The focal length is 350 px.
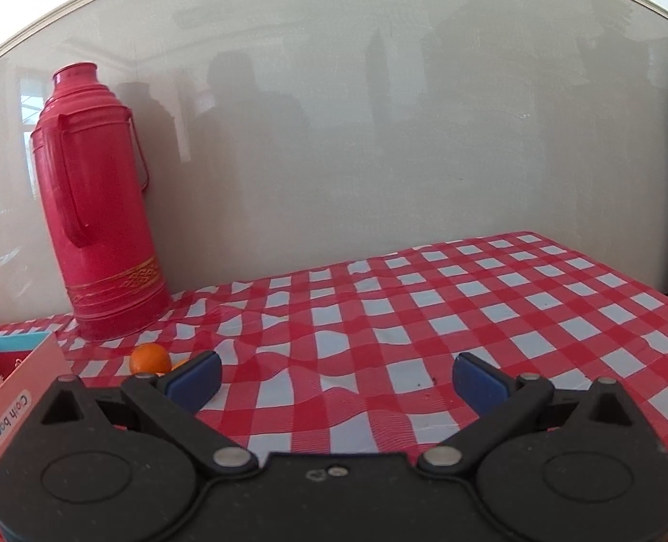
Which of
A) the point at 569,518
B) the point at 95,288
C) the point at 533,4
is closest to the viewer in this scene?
the point at 569,518

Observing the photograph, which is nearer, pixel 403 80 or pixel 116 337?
pixel 116 337

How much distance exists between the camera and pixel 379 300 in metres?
0.393

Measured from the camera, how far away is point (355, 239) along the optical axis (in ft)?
1.781

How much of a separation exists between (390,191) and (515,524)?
51.7cm

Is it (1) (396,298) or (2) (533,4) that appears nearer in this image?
(1) (396,298)

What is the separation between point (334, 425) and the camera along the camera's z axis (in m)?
0.224

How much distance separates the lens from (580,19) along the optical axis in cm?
44.5

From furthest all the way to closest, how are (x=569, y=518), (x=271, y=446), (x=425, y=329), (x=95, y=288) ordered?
(x=95, y=288) → (x=425, y=329) → (x=271, y=446) → (x=569, y=518)

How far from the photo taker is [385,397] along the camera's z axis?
9.52 inches

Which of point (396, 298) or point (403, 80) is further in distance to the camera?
point (403, 80)

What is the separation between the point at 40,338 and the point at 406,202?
527 millimetres

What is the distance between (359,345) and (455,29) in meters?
0.504

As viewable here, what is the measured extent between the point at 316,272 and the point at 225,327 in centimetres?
17.2

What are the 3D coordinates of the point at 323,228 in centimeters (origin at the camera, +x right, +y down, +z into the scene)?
(-1.5, -6.3, 53.3)

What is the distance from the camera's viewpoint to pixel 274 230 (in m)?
0.527

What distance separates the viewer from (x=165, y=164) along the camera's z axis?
47.8 centimetres

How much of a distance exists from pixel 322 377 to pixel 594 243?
65.4 cm

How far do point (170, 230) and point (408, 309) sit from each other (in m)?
0.372

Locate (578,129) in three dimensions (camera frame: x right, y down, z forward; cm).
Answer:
(46.0, -26.6, 51.9)

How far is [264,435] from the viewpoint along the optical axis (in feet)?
0.730

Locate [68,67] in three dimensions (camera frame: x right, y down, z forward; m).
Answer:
(-0.342, -0.262, 0.306)

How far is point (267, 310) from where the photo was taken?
16.08 inches
